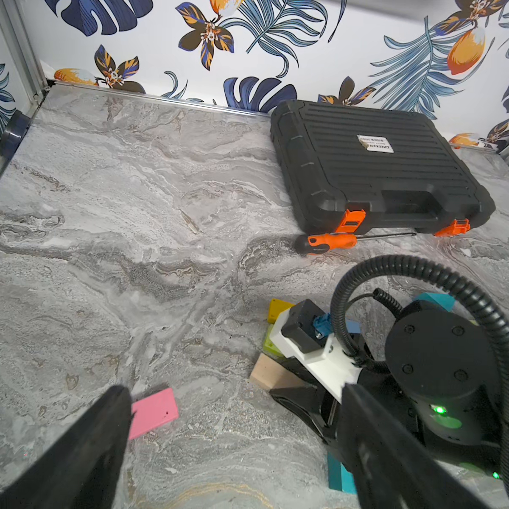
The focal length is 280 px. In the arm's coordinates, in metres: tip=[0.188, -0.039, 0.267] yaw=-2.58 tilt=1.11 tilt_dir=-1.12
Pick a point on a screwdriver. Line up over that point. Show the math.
Screwdriver: at (309, 244)
Where the gripper would land: (187, 444)
Gap right in the image ≈ 0.163 m
Gap up in the image ≈ 0.240 m
Image right, in the arm's axes = (cos(yaw), sin(yaw)) = (cos(-2.58), sin(-2.58)) = (-0.846, -0.533)
Image up, in the arm's axes = (-sin(yaw), cos(yaw)) = (0.533, -0.846)
Move = gap right · image right + gap up · image up = 0.163 · (-0.846, -0.533) + 0.240 · (0.533, -0.846) = (-0.010, -0.290) m
Target = tip + move = (0.188, -0.039) + (-0.010, -0.290) = (0.178, -0.329) m
Distance to move = √((-0.010)² + (-0.290)²) = 0.290 m
Lined up already (within 0.02 m)? 0.290 ≥ 0.02, so no
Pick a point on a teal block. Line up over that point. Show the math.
Teal block: at (340, 478)
Where the gripper would land: (187, 444)
Gap right in the image ≈ 0.159 m
Gap up in the image ≈ -0.028 m
Image right, in the arm's axes = (cos(yaw), sin(yaw)) = (cos(-2.58), sin(-2.58)) = (-0.846, -0.533)
Image up, in the arm's axes = (-sin(yaw), cos(yaw)) = (0.533, -0.846)
Move = gap right · image right + gap up · image up = 0.159 · (-0.846, -0.533) + (-0.028) · (0.533, -0.846) = (-0.149, -0.061) m
Target = tip + move = (0.188, -0.039) + (-0.149, -0.061) = (0.039, -0.100) m
Distance to move = √((-0.149)² + (-0.061)²) = 0.161 m
Lined up already (within 0.02 m)? 0.161 ≥ 0.02, so no
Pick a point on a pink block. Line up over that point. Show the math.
Pink block: at (154, 410)
Where the gripper would land: (187, 444)
Gap right in the image ≈ -0.038 m
Gap up in the image ≈ 0.028 m
Image right, in the arm's axes = (cos(yaw), sin(yaw)) = (cos(-2.58), sin(-2.58)) = (-0.846, -0.533)
Image up, in the arm's axes = (-sin(yaw), cos(yaw)) = (0.533, -0.846)
Move = gap right · image right + gap up · image up = -0.038 · (-0.846, -0.533) + 0.028 · (0.533, -0.846) = (0.047, -0.003) m
Target = tip + move = (0.188, -0.039) + (0.047, -0.003) = (0.235, -0.042) m
Distance to move = √(0.047² + (-0.003)²) = 0.047 m
Lined up already (within 0.02 m)? 0.047 ≥ 0.02, so no
